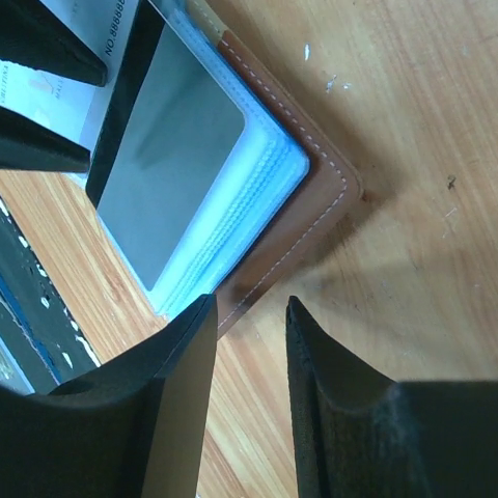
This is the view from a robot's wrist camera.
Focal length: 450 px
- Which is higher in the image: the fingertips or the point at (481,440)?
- The fingertips are higher in the image.
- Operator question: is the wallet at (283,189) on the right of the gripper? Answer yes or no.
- yes
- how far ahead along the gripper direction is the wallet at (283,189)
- Around 7 mm to go.
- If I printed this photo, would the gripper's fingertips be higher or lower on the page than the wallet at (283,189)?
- In the photo, the gripper's fingertips appear lower than the wallet at (283,189).
